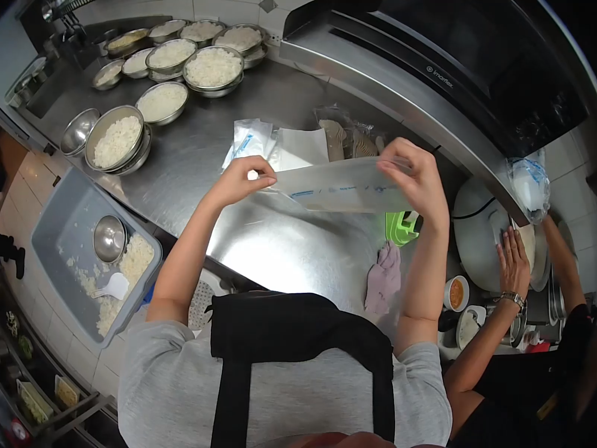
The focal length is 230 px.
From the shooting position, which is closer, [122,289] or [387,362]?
[387,362]

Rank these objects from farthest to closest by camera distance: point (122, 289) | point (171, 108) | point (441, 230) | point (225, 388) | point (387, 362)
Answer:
point (122, 289) > point (171, 108) > point (441, 230) > point (387, 362) > point (225, 388)

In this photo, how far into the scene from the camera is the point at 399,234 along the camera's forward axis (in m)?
0.548

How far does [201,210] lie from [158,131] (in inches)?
15.75

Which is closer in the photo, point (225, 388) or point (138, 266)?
point (225, 388)

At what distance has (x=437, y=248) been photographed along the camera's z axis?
0.904 feet

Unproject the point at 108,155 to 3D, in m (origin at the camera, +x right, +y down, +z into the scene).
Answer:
(-0.437, -0.168, 0.380)

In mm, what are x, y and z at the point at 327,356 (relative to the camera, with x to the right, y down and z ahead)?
(34, 144, 221)

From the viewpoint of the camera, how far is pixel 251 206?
545 millimetres

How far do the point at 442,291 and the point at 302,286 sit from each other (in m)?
0.306

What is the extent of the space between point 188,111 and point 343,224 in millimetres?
552

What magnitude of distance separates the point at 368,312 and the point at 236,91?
805 mm

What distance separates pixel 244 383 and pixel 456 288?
0.644m

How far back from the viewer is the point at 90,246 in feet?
2.072

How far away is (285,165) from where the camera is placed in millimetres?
567

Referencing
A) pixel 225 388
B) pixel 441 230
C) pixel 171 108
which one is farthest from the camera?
pixel 171 108

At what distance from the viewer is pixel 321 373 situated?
0.651ft

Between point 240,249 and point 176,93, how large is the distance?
48.3 cm

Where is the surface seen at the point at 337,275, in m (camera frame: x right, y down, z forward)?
(0.094, 0.120, 0.530)

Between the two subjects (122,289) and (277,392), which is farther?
(122,289)

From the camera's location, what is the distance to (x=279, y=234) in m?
0.533

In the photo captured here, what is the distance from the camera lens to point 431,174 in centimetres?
23.9

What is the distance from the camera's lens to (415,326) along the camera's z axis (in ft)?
1.033
